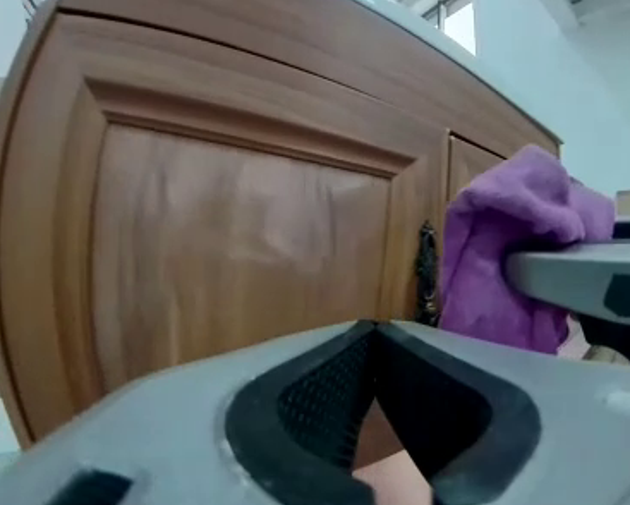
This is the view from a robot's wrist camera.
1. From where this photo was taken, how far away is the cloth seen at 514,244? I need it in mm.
107mm
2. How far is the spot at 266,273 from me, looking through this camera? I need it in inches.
5.9in
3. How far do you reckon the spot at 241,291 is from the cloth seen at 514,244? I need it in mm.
146mm
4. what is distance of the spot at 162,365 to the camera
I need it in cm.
13.8cm
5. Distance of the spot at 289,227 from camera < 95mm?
No
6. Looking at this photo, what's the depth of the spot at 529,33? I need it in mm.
1545mm
